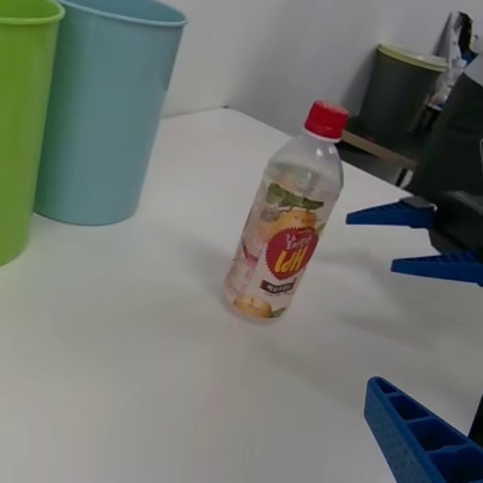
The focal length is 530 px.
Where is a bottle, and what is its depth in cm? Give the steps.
Location: (296, 195)
Endpoints: (255, 198), (325, 224)
Apparent size = sqrt((325 - 255)^2 + (224 - 198)^2) = 75 px
Actual size: about 6.2 cm
Distance from the camera = focal length * actual size / apparent size = 530 * 6.2 / 75 = 43.8 cm
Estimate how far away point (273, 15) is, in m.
0.976
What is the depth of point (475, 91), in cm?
98.3
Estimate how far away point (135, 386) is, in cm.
38.7
